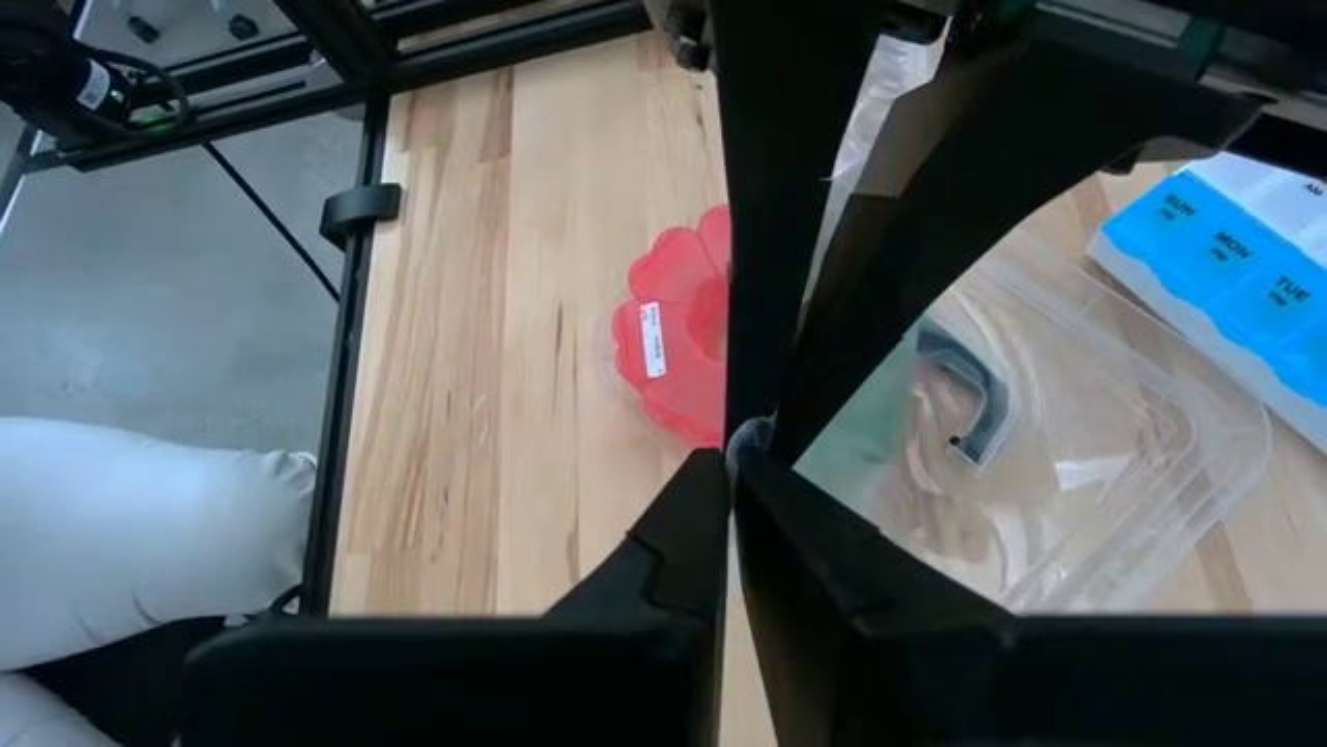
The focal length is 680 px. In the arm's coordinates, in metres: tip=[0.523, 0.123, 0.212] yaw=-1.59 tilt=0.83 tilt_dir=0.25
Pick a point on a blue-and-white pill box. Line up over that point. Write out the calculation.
Blue-and-white pill box: pixel (1213, 247)
Where the gripper would land: (814, 608)
Offset right in the image ≈ 0.179 m
Offset up in the image ≈ 0.136 m
Image right, in the arm's axes = (cos(yaw), sin(yaw)) = (cos(-1.59), sin(-1.59)) = (-0.019, -1.000)
Image up, in the arm's axes = (-sin(yaw), cos(yaw)) = (1.000, -0.019)
Move = offset right × image right + offset up × image up = 0.179 × (-0.019, -1.000) + 0.136 × (1.000, -0.019) = (0.133, -0.182) m
Target = tip + move = (0.523, 0.123) + (0.133, -0.182) = (0.656, -0.059) m
Length of the move = √(0.133² + (-0.182)²) = 0.225 m
Lined up already (within 0.02 m)? 0.225 ≥ 0.02, so no
